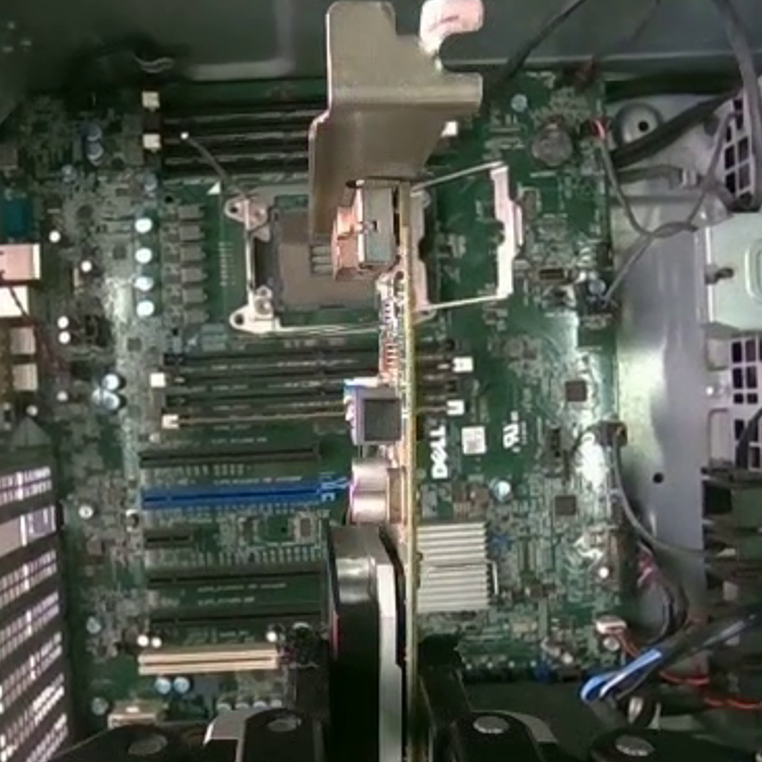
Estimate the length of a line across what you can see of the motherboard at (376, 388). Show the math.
True size ≈ 30.2 cm
Endpoints: (14, 416), (612, 370)
Apparent size = sqrt((612 - 14)^2 + (416 - 370)^2) = 600 px
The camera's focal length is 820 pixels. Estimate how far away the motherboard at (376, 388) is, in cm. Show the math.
Depth = focal length * true size / apparent size = 820 * 30.2 / 600 = 41.3 cm
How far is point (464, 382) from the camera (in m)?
0.413
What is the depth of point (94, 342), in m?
0.406
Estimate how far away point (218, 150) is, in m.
0.409
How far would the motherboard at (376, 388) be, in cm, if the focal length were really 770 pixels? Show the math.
Depth = focal length * true size / apparent size = 770 * 30.2 / 600 = 38.8 cm
